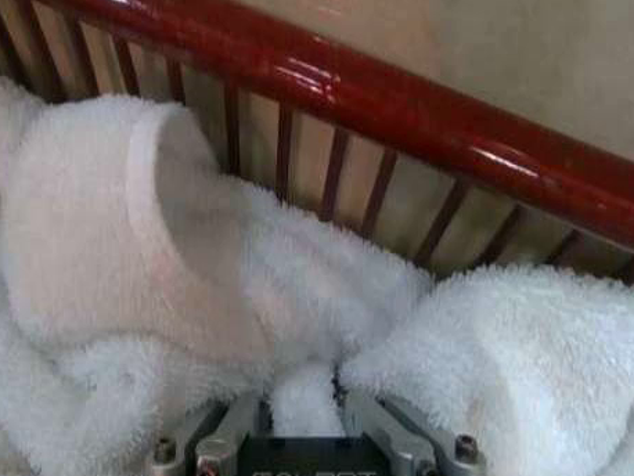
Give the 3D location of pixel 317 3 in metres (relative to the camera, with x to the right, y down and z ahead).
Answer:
(0.000, -0.054, 0.139)

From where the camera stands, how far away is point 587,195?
0.438 feet

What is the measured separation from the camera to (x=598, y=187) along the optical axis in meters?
0.132

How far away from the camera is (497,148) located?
0.135 metres

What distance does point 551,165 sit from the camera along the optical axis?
0.437 ft

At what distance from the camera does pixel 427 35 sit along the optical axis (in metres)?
0.148

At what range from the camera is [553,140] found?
13.3 centimetres

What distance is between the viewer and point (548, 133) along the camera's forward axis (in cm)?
13.3

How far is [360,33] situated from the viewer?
143mm

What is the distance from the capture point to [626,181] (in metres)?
0.132
